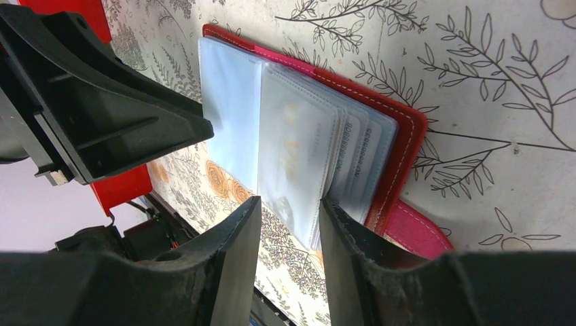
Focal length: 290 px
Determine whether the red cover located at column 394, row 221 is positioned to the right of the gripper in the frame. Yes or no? yes
